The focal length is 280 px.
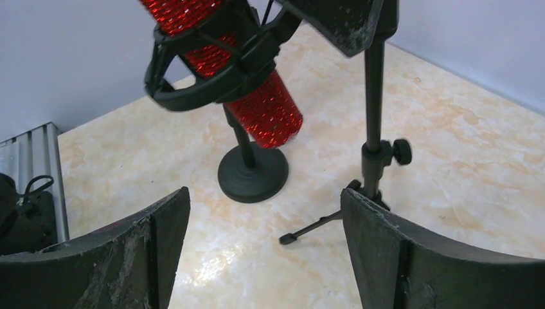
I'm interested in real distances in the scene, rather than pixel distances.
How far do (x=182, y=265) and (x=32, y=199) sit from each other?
294mm

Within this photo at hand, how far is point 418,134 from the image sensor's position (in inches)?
17.43

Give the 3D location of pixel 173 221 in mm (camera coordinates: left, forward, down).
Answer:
(44, 122, 29)

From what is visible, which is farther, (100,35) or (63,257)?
(100,35)

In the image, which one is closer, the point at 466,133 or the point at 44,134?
the point at 466,133

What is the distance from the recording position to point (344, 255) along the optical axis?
338mm

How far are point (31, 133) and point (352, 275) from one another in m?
0.676

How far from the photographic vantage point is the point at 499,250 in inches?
12.49

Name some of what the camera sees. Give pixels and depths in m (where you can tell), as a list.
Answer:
- round-base stand (251,175): 0.413 m
- black cradle (193,96)
- red microphone (266,109)

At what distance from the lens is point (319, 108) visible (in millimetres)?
512

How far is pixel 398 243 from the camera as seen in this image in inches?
3.30

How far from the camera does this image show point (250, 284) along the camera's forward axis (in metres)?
0.331

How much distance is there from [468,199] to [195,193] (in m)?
0.382

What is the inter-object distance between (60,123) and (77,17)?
23.3cm

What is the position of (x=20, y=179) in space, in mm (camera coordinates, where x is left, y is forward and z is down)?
(451, 492, 42)

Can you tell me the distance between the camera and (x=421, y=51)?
59.5 centimetres

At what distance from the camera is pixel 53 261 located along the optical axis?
0.057 m
